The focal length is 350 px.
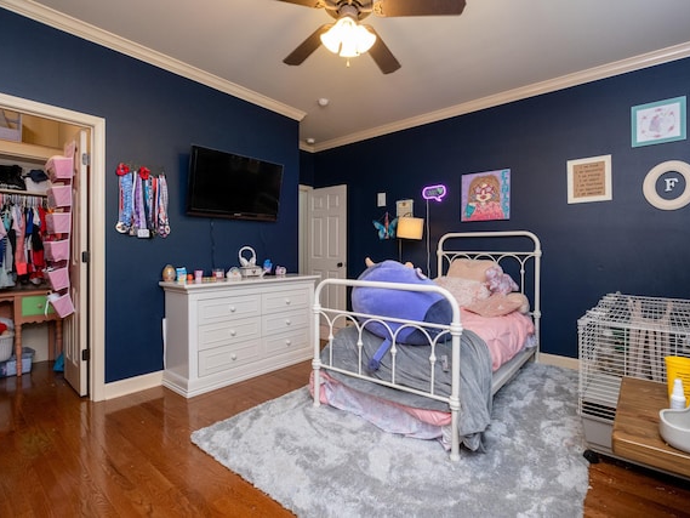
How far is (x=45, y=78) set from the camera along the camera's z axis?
249 centimetres

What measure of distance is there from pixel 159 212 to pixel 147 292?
26.8 inches

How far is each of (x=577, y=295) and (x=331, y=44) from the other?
2.98m

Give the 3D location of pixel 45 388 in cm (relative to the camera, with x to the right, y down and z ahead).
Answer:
(-245, 106, 295)

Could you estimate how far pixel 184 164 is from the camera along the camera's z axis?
3.22 m

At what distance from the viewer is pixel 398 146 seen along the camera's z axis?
174 inches

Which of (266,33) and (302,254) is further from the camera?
(302,254)

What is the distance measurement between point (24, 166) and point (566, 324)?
5.54 m

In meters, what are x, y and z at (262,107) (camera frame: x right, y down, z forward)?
(-0.89, -1.64, 3.82)

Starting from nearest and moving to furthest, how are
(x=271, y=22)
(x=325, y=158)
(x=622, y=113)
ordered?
1. (x=271, y=22)
2. (x=622, y=113)
3. (x=325, y=158)

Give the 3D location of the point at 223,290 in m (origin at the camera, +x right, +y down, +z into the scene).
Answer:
(-1.02, 0.26, 2.98)

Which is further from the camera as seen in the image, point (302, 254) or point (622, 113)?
point (302, 254)

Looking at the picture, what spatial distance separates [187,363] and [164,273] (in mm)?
799

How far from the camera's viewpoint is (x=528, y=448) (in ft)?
6.43

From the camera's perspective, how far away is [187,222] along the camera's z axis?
3238 mm

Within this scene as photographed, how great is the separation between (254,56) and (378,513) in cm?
326

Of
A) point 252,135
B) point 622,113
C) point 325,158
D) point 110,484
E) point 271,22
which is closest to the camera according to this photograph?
point 110,484

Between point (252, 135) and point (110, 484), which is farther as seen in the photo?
point (252, 135)

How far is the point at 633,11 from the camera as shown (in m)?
2.30

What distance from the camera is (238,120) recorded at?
361cm

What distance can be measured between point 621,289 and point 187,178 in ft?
13.0

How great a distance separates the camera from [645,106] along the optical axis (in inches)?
112

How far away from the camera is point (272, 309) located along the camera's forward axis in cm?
336
